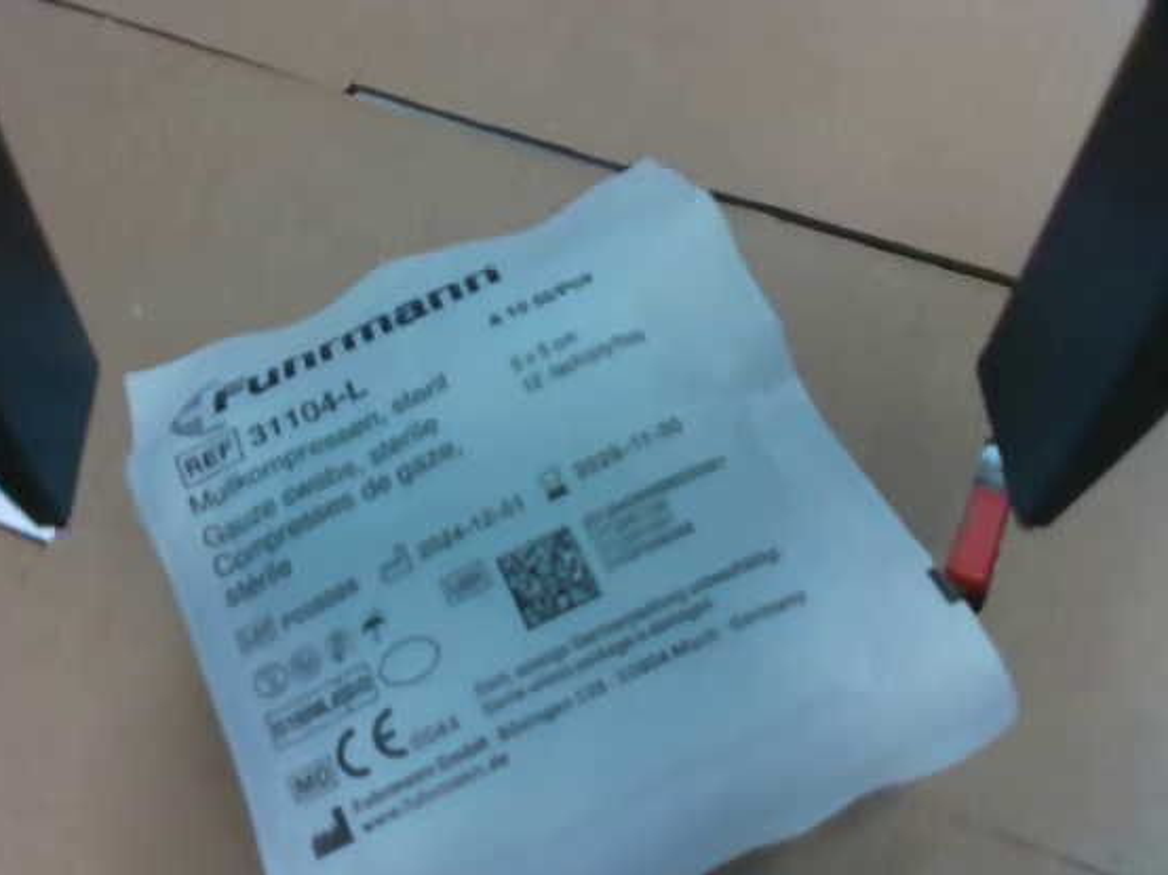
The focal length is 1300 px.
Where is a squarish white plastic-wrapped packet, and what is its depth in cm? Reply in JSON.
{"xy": [561, 620], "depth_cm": 12.4}
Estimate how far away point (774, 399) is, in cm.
13.1
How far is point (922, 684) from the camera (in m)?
0.119
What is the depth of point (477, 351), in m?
0.136
